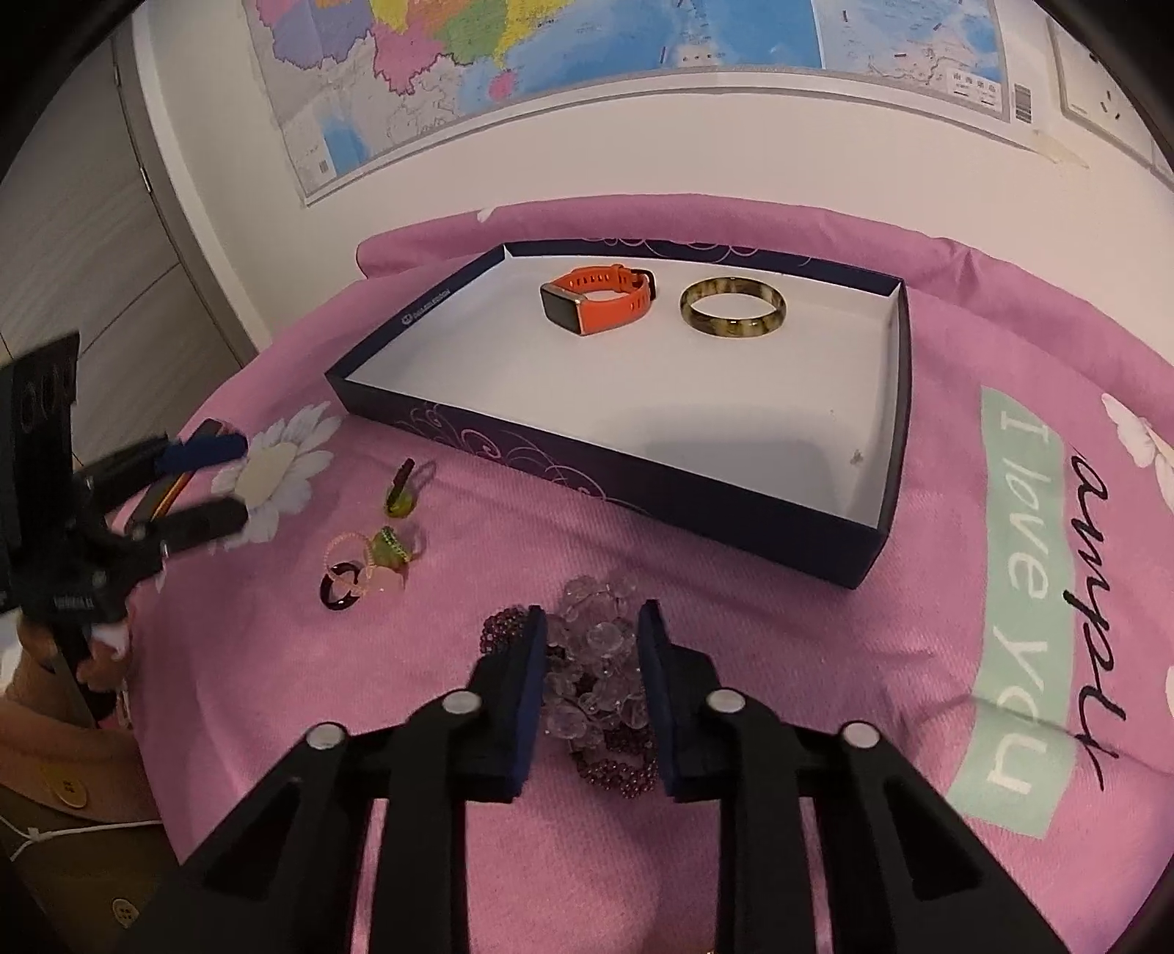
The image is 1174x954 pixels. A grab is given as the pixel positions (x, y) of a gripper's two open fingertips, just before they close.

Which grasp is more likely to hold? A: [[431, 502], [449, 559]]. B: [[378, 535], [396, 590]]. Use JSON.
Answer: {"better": "B", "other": "misses"}

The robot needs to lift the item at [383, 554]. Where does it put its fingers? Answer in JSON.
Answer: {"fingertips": [[386, 591], [398, 523]]}

